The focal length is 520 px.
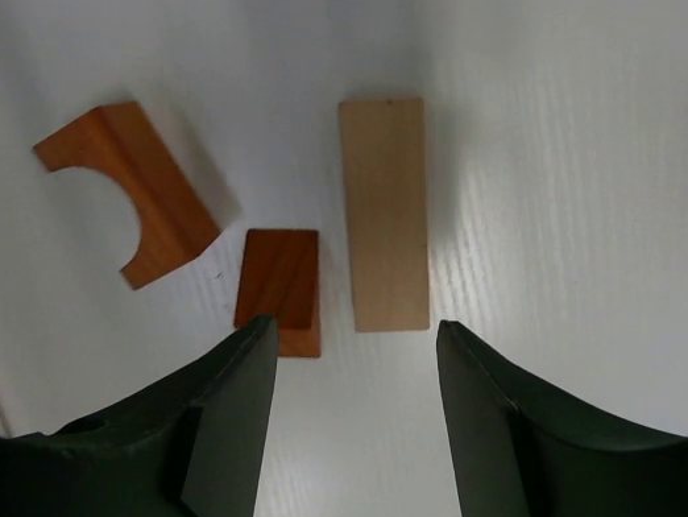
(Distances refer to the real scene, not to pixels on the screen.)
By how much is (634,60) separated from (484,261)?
0.295 feet

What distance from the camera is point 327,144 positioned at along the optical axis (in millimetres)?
195

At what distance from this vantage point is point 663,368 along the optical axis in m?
0.218

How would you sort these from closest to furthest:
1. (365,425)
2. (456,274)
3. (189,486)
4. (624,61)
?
(189,486) → (624,61) → (456,274) → (365,425)

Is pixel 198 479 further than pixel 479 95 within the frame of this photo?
No

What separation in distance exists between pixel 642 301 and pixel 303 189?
146 millimetres

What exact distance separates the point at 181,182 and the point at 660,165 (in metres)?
0.181

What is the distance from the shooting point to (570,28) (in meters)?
0.175

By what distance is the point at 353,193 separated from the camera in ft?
0.613

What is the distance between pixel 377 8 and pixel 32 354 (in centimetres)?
20.8

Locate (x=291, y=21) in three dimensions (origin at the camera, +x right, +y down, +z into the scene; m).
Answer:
(-0.018, -0.083, 0.182)

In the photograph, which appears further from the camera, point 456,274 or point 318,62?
point 456,274

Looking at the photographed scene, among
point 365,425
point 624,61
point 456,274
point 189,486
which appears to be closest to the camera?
point 189,486

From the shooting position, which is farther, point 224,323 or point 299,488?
point 299,488

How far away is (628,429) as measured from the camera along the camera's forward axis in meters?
0.070

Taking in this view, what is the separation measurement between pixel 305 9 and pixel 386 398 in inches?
6.37

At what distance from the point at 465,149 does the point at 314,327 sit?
0.088 m

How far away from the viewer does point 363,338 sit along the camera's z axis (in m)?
0.223

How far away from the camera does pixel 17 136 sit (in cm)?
20.3

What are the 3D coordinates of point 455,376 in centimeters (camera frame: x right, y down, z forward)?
(2.5, 2.6, 11.5)

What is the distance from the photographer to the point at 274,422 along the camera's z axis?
24.1cm

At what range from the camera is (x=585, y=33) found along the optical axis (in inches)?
6.91

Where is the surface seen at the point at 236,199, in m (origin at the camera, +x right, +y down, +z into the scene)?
(-0.042, -0.023, 0.206)
